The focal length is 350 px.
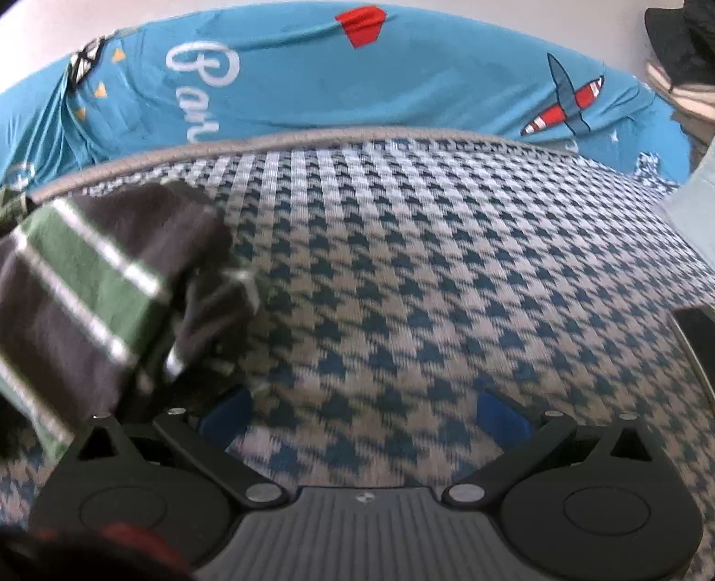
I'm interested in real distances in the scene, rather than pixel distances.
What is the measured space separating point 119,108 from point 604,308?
1.619 ft

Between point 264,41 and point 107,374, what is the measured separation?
339 mm

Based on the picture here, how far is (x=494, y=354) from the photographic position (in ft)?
0.57

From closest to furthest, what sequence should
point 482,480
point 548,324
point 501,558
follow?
1. point 501,558
2. point 482,480
3. point 548,324

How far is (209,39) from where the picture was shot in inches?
10.62

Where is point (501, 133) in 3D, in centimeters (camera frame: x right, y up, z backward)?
(18.0, 20.2, -38.2)

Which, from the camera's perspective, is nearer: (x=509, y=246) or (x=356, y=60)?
(x=509, y=246)

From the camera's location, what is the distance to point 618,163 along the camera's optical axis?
0.42 meters

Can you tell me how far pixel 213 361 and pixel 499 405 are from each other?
12.6 cm

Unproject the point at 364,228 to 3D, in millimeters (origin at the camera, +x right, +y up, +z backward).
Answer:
(5, 43, -237)

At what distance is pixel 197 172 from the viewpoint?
0.946 ft

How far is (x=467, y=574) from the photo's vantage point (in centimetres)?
3.4

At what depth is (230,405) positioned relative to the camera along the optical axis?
106 mm

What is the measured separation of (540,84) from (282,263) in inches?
16.44

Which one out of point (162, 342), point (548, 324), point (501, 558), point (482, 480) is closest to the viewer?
point (501, 558)

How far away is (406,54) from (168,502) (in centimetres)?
41.7

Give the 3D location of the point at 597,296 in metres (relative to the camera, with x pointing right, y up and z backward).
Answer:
(0.173, -0.002, -0.207)

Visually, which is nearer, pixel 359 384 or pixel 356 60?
pixel 359 384

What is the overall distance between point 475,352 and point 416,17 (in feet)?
1.22

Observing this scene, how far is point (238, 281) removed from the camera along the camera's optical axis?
0.15 m

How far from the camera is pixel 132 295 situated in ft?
0.42

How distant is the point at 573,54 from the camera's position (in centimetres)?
34.5

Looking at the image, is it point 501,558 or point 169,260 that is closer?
point 501,558
